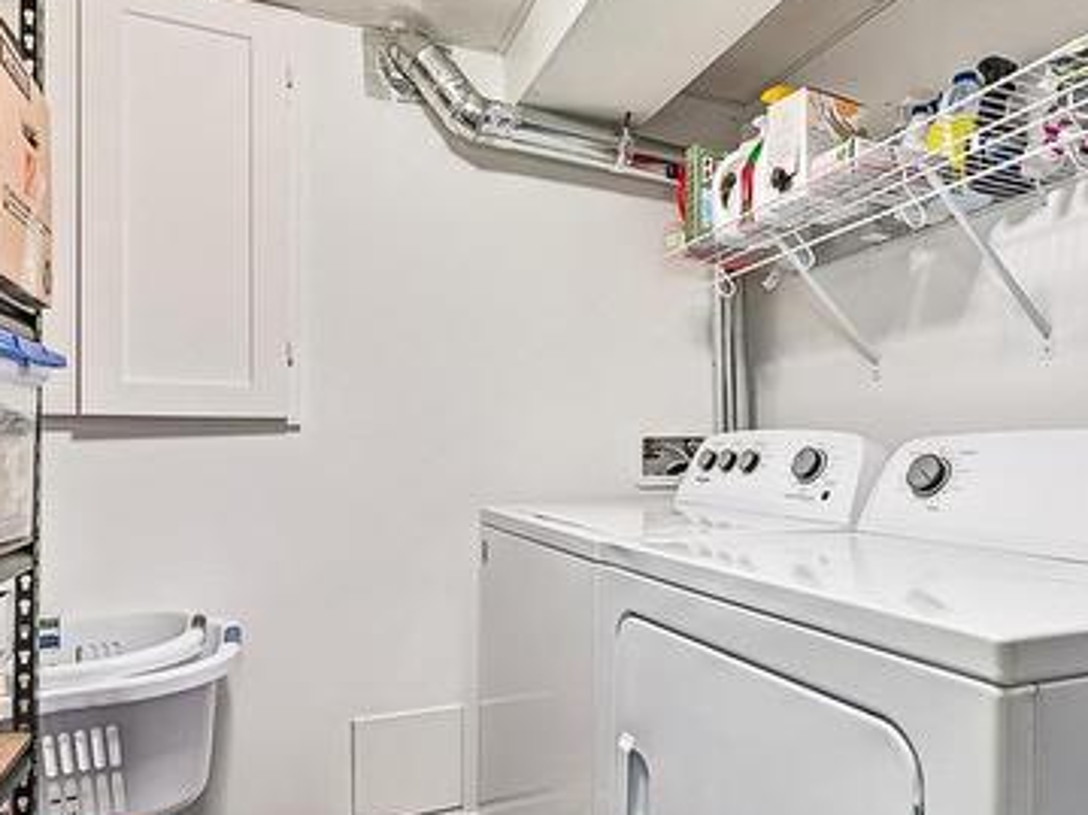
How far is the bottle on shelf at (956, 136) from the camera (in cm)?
144.1
